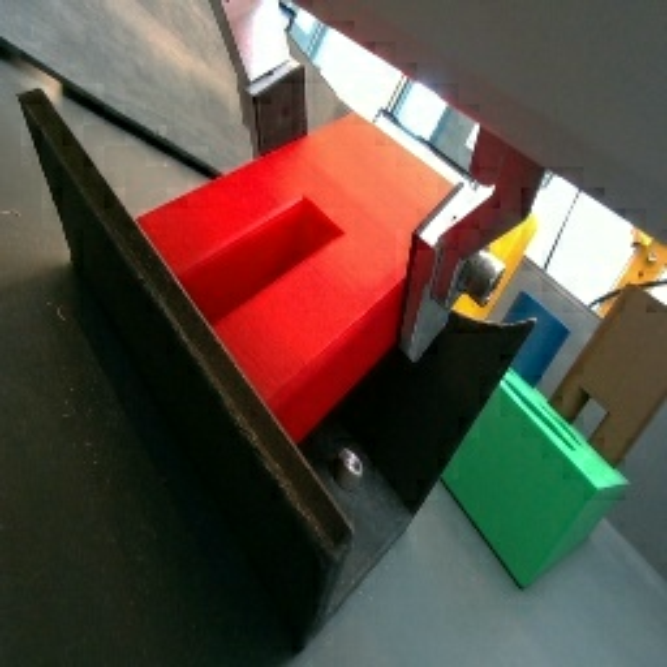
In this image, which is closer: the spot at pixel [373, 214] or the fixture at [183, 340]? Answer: The fixture at [183, 340].
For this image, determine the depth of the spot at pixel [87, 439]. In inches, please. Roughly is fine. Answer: 4 in.
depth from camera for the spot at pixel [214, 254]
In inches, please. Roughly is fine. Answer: 5 in.
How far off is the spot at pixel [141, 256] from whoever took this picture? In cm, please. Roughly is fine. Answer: 8 cm.
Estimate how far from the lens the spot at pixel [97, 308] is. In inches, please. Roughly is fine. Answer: 5 in.
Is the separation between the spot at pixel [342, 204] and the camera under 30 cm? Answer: Yes.
